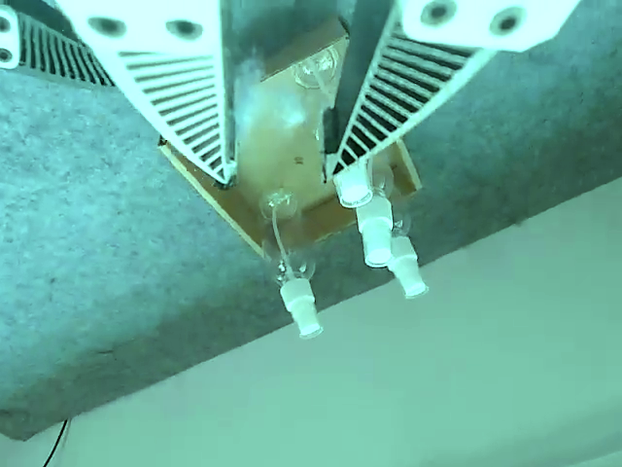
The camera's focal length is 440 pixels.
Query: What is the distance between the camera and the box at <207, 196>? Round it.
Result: It's 34 centimeters away.
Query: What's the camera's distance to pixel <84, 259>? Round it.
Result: It's about 42 centimeters away.
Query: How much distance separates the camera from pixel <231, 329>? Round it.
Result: The depth is 54 centimeters.
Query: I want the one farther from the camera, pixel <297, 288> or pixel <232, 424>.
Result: Pixel <232, 424> is deeper.
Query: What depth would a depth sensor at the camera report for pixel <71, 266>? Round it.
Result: Its depth is about 42 centimeters.
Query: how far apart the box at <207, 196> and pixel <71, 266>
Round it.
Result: Close to 18 centimeters.
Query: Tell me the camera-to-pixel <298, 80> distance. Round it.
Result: I'd say 33 centimeters.
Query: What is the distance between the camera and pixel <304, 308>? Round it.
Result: Roughly 31 centimeters from the viewpoint.
